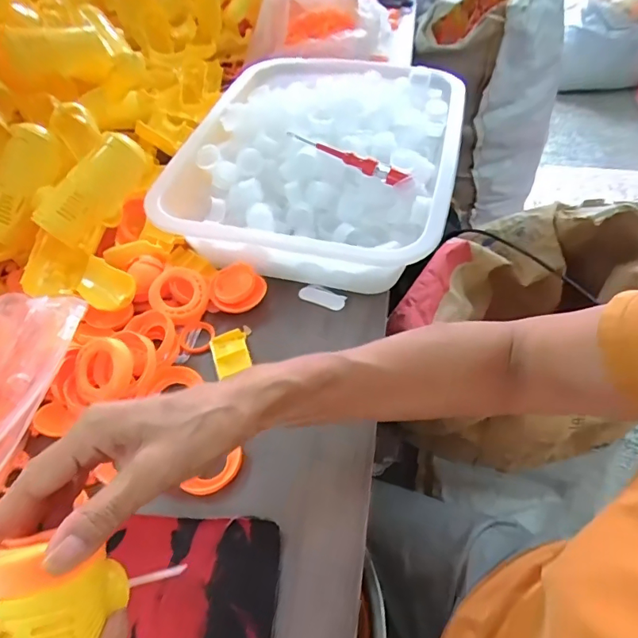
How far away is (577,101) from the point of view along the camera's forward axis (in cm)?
227.1

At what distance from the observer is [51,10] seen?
632mm

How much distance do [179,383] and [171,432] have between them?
209mm

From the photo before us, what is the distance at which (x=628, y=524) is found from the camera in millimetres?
217

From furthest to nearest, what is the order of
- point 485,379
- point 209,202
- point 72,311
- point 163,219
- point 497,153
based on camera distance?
point 497,153, point 209,202, point 163,219, point 72,311, point 485,379

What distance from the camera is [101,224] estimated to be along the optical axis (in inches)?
19.61

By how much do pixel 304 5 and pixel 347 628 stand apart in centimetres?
96.6

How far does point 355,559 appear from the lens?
1.168 ft

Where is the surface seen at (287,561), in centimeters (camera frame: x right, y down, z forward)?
(-2.3, 17.5, 34.7)

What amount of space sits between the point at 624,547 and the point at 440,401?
0.441 ft

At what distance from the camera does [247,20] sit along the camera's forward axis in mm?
902

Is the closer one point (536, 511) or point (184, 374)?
point (184, 374)

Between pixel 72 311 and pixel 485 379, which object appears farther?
pixel 72 311

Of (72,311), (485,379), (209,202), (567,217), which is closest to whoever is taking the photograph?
(485,379)

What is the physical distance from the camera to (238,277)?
0.501 m

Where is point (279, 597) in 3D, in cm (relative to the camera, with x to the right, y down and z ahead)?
(-2.7, 19.3, 33.3)

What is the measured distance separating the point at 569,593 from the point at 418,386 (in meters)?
0.135

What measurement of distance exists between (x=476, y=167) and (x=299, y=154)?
2.836 ft

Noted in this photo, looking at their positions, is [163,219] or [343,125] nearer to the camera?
[163,219]

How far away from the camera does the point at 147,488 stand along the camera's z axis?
229 millimetres

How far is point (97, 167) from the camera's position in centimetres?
48.5

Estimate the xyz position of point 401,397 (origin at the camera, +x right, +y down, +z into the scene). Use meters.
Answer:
(0.055, 0.052, 0.319)

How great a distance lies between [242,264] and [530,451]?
0.373 metres
